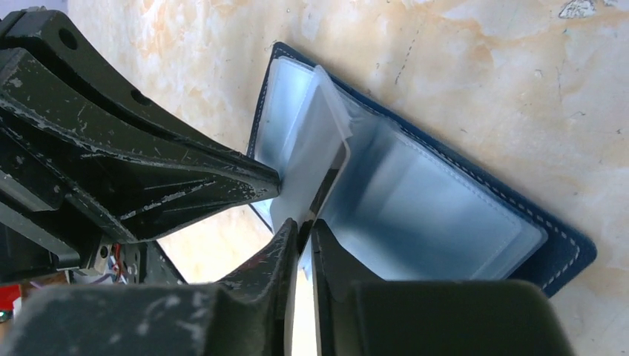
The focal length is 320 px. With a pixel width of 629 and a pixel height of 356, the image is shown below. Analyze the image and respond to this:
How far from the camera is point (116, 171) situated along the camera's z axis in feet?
0.473

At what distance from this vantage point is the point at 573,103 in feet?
0.311

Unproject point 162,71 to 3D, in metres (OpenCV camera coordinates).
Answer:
(-0.138, -0.098, 0.288)

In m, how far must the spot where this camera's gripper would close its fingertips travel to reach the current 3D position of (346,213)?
0.021

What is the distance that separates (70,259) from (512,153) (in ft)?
0.617

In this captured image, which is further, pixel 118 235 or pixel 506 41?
pixel 118 235

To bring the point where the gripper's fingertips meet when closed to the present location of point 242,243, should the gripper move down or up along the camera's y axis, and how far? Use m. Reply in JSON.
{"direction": "down", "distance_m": 0.025}

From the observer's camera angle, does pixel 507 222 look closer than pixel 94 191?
Yes

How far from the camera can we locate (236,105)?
215 millimetres

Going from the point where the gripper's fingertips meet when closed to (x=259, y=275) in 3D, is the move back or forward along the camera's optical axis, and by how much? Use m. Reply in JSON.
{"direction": "back", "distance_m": 0.067}

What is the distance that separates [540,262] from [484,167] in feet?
0.116

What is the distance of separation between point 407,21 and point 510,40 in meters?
0.040

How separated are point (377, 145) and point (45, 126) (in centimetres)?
12.1

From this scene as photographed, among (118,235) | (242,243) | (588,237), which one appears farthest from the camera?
(242,243)

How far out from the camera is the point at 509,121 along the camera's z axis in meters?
0.107

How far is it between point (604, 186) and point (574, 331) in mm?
47

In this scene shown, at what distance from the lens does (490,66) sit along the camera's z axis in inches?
4.28

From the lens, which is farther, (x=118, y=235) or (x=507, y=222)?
(x=118, y=235)

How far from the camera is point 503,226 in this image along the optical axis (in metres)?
0.107

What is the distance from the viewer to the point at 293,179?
166 mm

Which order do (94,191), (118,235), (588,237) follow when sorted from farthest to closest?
(118,235), (94,191), (588,237)

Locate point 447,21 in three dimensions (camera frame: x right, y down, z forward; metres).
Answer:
(0.049, -0.058, 0.117)

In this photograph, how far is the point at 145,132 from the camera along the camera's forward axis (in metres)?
0.136

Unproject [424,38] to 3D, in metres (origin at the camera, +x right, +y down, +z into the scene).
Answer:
(0.042, -0.055, 0.123)

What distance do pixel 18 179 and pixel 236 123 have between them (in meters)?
0.126

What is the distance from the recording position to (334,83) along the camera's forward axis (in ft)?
0.503

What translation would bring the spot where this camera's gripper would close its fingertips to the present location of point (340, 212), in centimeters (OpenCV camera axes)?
(1.7, -0.5, 1.0)
